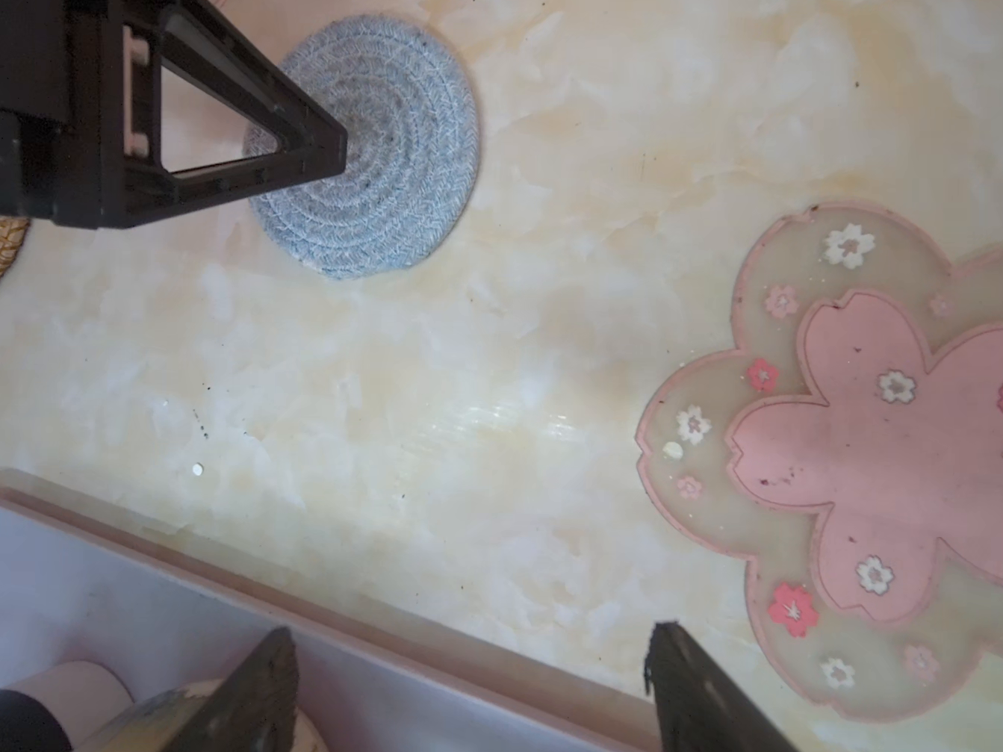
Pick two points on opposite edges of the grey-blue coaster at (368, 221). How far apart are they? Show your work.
Actual size ≈ 10.6 cm
Opposite edges: (343, 278), (400, 20)
Size in the image = √((400 - 343)² + (278 - 20)²) = 264 px
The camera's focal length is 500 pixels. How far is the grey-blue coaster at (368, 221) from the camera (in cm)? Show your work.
Depth = focal length × actual size / size in the image = 500 × 10.6 / 264 = 20.1 cm
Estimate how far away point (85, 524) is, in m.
0.242
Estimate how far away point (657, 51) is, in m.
0.188
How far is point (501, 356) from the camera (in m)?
0.196
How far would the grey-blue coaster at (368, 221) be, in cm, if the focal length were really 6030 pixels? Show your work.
Depth = focal length × actual size / size in the image = 6030 × 10.6 / 264 = 242.1 cm
